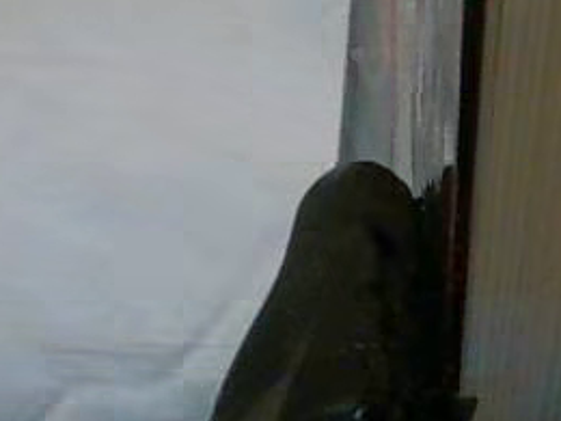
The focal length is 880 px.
Need the closer of point <480, 406> and point <20, 89> to the camera. point <480, 406>
Give an estimate of the distance between point <108, 39> and point <219, 147>. (Unit: centimetres) Leave out the unit. 10.3
Camera-to-point <108, 229> range? (Unit: centimetres) Leave out the unit. 39.5
